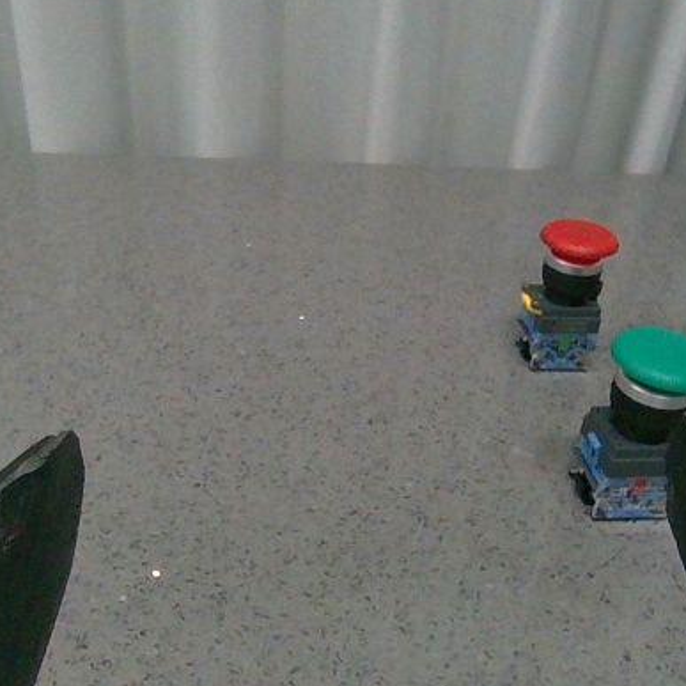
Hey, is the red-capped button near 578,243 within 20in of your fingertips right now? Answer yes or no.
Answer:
yes
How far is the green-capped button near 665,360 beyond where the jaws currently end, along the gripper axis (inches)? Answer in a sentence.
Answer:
The axial distance from the jaws to the green-capped button near 665,360 is 5in.
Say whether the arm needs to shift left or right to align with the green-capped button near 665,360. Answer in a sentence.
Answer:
To reach the green-capped button near 665,360, the hand has to go right.
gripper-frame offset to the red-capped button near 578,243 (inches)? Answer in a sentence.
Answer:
The TCP reaches the red-capped button near 578,243 after a tool-frame translation of 5in right, 3in down and 9in forward.
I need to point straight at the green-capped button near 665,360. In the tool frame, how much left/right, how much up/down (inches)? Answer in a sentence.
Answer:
In the end effector's frame, pointing the fingers straight at the green-capped button near 665,360 calls for a shift of 5in right and 3in down.
